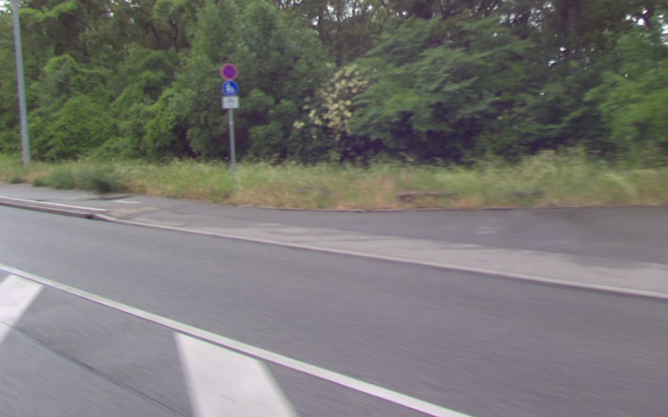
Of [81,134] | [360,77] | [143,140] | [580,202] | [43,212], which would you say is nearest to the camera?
[580,202]

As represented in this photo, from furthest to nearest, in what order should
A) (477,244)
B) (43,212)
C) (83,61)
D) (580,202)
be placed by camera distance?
(83,61), (43,212), (580,202), (477,244)

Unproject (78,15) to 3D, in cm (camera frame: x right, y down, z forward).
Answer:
(-1799, -1330, 4498)

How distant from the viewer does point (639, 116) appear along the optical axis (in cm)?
1386

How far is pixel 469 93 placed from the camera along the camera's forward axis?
18409 mm

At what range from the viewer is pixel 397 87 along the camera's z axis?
783 inches

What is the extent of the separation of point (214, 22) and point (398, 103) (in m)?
8.25

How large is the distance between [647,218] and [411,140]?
377 inches

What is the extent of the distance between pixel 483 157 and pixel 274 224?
27.3 feet

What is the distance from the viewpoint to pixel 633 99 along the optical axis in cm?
1463

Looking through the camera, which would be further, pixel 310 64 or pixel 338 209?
pixel 310 64

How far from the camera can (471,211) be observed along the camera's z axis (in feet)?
43.5

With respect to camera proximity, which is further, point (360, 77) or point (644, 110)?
point (360, 77)

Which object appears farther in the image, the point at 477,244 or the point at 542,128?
the point at 542,128

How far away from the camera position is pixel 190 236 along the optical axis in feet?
38.3

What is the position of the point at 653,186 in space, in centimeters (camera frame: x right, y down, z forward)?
(699, -44, 1311)

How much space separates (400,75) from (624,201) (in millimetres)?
9397

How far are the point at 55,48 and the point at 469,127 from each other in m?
36.7

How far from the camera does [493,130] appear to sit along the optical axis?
18.7 m

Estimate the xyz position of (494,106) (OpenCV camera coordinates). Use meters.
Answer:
(5.15, -3.16, 19.41)

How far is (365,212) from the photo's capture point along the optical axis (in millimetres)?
13927

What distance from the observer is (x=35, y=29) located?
44086 mm

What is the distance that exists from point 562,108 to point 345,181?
6.83m
